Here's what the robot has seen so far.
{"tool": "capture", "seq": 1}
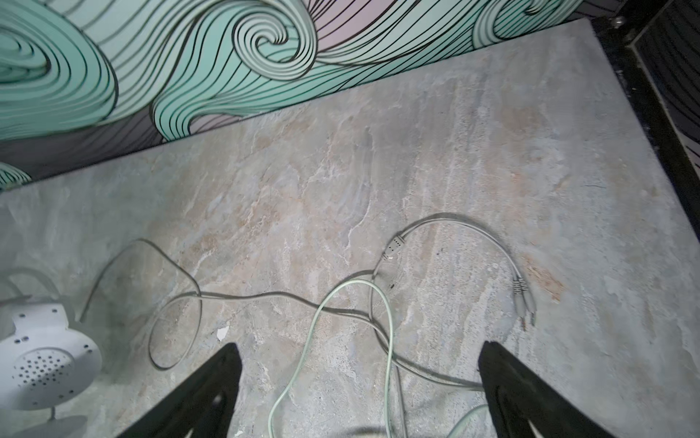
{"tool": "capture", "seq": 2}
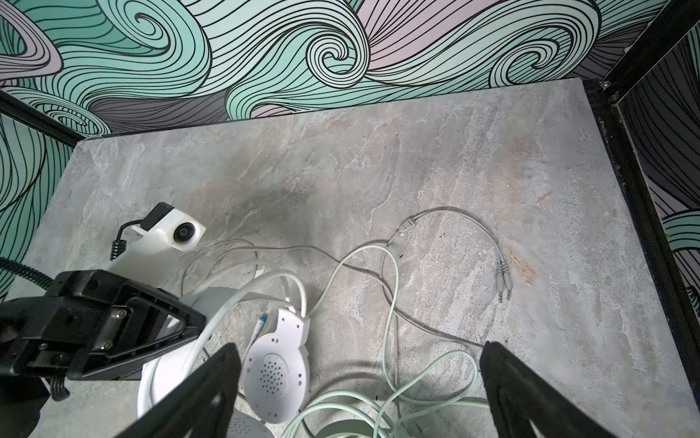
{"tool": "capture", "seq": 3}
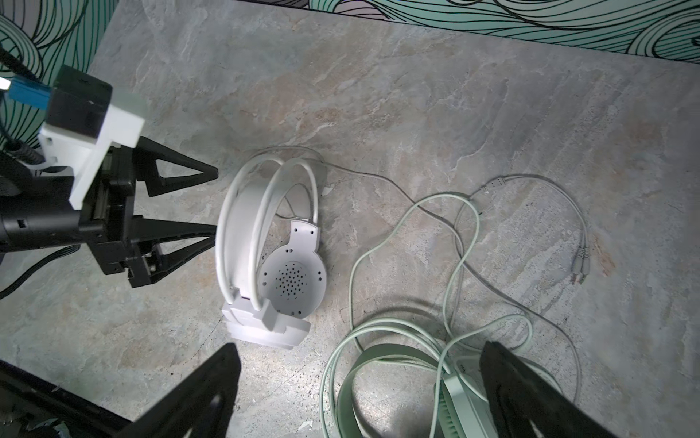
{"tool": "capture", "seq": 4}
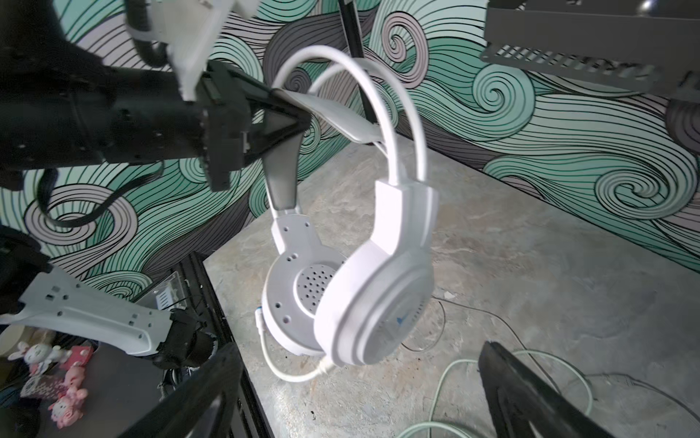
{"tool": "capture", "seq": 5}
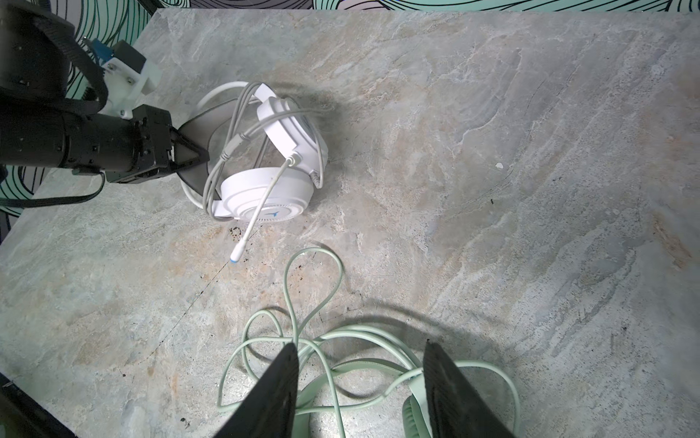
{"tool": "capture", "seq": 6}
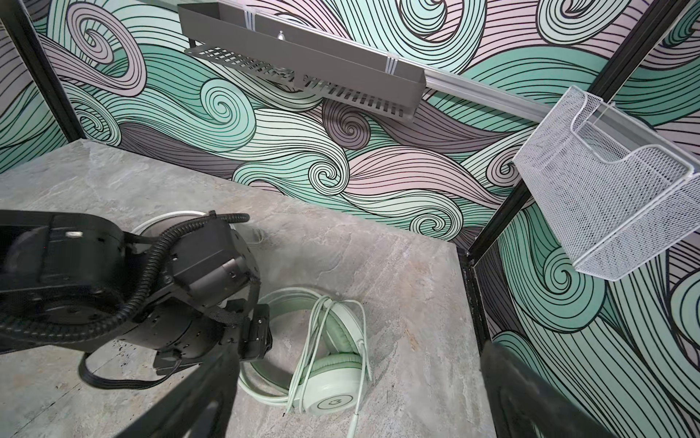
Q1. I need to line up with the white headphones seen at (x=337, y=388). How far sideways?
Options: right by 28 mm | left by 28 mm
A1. left by 28 mm

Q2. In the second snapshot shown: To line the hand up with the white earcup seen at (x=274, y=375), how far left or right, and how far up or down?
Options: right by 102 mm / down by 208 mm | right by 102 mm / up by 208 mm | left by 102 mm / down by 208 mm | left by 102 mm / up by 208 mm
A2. left by 102 mm / down by 208 mm

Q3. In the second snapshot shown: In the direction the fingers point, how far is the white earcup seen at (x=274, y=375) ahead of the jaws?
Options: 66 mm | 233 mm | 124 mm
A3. 124 mm

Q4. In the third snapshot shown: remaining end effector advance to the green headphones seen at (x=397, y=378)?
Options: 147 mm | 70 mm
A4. 147 mm

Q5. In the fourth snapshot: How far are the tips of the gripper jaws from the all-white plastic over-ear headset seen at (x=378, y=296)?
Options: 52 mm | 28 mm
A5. 52 mm

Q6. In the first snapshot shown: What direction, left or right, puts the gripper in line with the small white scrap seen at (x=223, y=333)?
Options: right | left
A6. left

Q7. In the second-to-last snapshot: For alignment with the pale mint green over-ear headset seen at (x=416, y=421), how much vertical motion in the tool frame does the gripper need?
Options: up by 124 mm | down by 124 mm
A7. down by 124 mm

